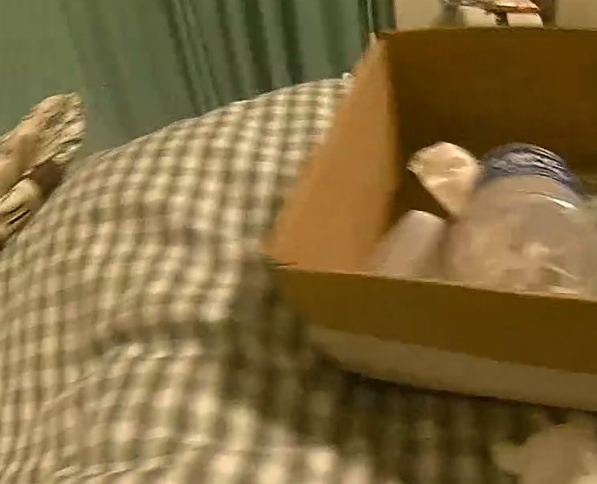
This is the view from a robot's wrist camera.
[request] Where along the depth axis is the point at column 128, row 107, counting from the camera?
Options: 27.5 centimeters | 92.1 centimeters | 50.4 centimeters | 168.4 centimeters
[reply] 168.4 centimeters
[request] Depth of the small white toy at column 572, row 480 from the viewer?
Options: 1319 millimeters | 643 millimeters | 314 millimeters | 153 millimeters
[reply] 153 millimeters
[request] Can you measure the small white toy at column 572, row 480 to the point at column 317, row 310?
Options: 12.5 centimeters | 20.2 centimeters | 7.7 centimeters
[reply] 12.5 centimeters
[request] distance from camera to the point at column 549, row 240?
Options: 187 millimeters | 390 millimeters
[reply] 187 millimeters
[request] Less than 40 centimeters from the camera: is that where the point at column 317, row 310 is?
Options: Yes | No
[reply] Yes
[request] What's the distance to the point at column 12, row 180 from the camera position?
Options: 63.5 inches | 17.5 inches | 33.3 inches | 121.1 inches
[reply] 17.5 inches
